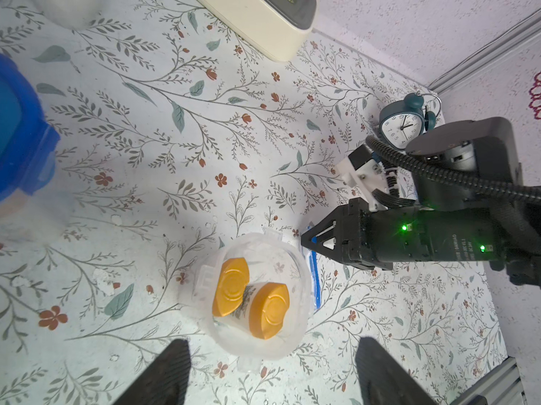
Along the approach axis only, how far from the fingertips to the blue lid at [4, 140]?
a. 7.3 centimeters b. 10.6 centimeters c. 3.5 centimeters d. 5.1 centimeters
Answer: d. 5.1 centimeters
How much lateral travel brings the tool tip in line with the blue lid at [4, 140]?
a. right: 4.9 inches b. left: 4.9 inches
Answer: b. left: 4.9 inches
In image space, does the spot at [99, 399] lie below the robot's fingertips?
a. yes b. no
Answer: a. yes
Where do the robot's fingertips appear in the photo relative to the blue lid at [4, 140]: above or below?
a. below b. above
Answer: a. below
